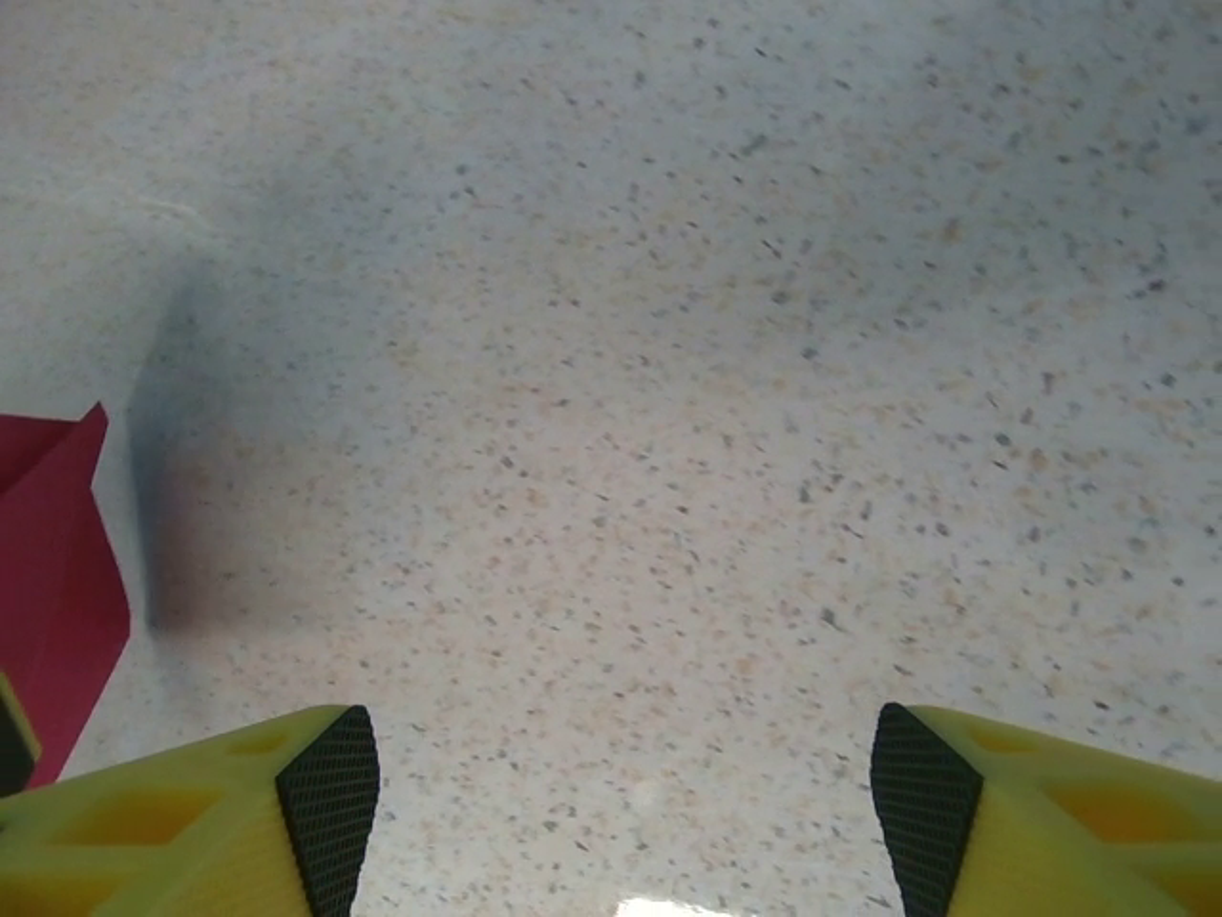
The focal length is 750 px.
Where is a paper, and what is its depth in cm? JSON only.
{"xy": [46, 574], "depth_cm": 28.2}
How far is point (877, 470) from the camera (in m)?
0.184
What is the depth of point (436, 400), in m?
0.262
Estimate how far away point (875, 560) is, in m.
0.184
